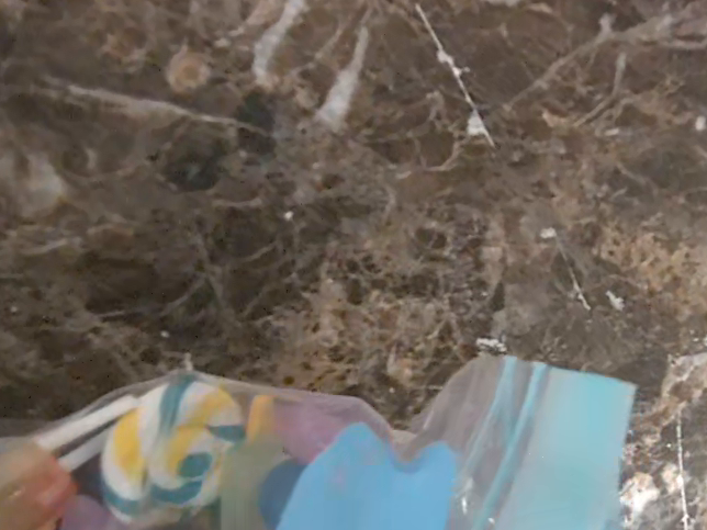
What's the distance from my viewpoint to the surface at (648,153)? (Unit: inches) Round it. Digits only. 8
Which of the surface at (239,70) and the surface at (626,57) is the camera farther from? surface at (626,57)
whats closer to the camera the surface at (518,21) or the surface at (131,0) surface at (131,0)
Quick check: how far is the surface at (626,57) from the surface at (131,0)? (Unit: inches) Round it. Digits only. 5
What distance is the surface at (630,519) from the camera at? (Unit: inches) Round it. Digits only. 8
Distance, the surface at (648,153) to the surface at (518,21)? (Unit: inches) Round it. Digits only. 2
